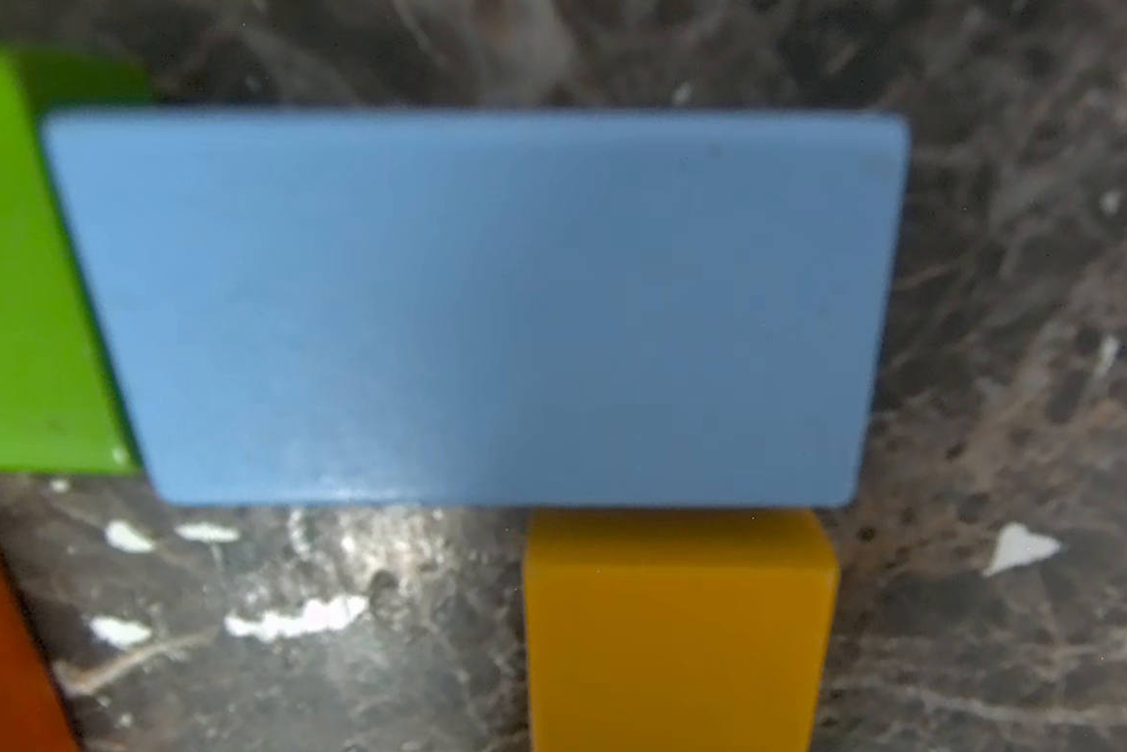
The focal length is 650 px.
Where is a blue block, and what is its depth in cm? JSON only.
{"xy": [411, 306], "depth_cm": 5.0}
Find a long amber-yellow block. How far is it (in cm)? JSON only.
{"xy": [676, 605], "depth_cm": 6.0}
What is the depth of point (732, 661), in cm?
6.2
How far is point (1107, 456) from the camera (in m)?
0.072
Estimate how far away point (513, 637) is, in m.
0.081
